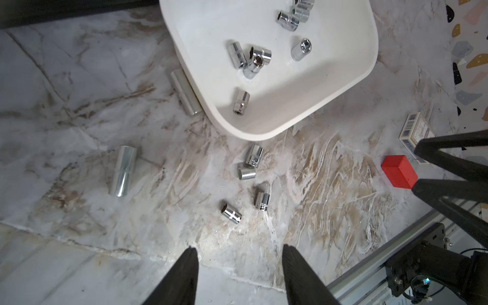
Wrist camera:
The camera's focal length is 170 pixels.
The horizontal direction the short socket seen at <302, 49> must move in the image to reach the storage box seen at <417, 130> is right.
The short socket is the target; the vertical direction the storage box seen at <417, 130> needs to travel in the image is up.
